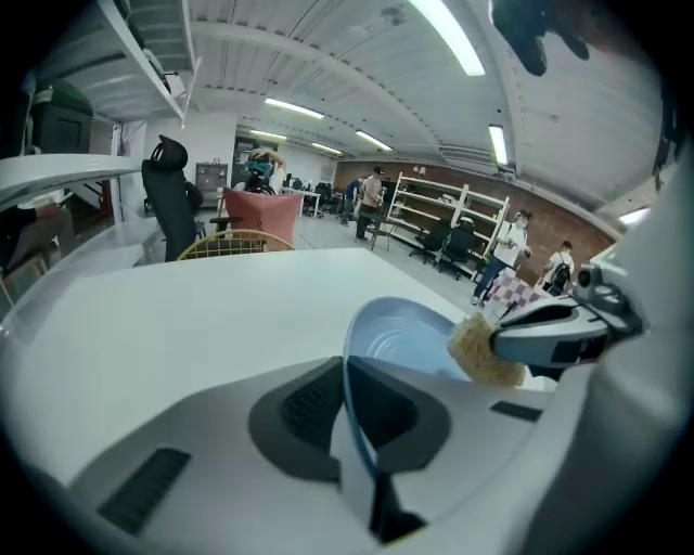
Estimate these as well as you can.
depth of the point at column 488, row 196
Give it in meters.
2.83
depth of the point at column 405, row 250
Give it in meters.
3.92
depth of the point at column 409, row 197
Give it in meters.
4.42
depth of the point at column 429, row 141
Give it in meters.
2.79
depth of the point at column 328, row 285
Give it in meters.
0.32
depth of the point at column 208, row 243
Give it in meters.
0.47
